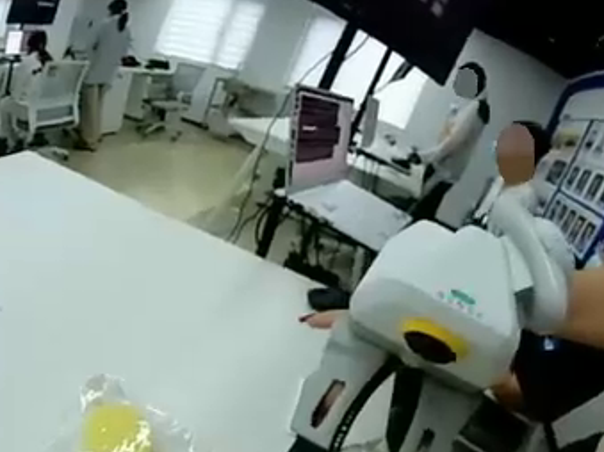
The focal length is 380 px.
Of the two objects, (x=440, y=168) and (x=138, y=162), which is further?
(x=138, y=162)

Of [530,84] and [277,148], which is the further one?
[530,84]

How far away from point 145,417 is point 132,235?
1.381ft

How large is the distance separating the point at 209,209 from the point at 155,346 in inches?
96.11

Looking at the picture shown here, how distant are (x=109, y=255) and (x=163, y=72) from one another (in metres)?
4.314

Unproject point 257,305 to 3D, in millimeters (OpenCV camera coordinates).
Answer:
(-77, 131, 630)

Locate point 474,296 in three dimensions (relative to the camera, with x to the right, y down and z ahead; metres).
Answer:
(0.064, 0.025, 0.128)

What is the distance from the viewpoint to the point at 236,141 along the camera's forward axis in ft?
15.488

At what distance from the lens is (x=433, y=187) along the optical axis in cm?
227.7

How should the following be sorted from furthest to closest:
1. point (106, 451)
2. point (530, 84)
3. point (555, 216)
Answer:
point (530, 84), point (555, 216), point (106, 451)

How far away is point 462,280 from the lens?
13.2 centimetres

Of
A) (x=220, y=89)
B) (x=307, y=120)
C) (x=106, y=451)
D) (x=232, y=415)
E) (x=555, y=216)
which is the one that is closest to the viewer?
(x=106, y=451)

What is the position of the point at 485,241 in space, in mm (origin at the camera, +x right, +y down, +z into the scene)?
(75, 4, 142)

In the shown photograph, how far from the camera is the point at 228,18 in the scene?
14.338 ft

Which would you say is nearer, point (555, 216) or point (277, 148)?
point (277, 148)

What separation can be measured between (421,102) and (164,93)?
3097mm

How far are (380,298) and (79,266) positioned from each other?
597 millimetres

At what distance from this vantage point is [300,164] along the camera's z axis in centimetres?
86.0

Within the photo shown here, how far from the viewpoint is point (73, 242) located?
2.038 feet

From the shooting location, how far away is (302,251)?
231.9 centimetres

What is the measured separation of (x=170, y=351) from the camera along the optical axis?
47.2cm

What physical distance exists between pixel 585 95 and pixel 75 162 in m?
4.815

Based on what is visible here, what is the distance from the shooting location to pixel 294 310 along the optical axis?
0.646m
